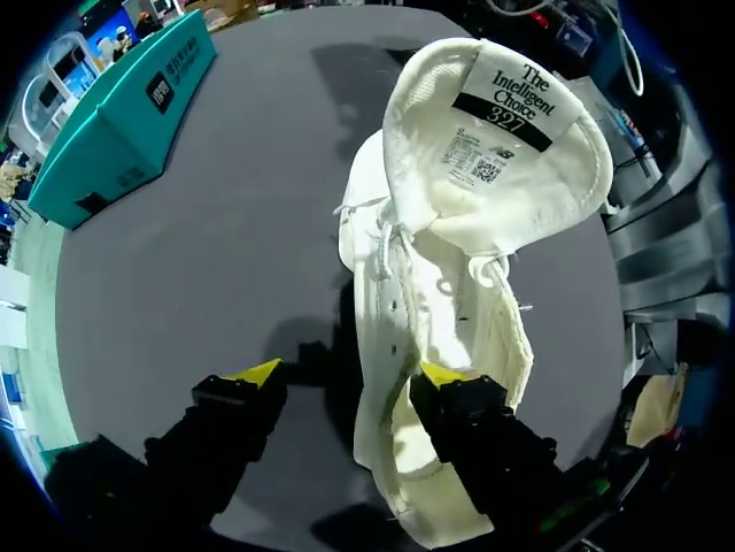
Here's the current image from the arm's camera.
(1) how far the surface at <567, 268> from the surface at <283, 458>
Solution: 35.2 cm
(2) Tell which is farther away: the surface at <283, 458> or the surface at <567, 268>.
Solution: the surface at <567, 268>
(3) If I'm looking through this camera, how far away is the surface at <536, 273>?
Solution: 20.1 cm
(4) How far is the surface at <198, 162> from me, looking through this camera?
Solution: 21.9 cm
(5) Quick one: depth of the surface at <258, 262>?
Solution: 19.6 cm
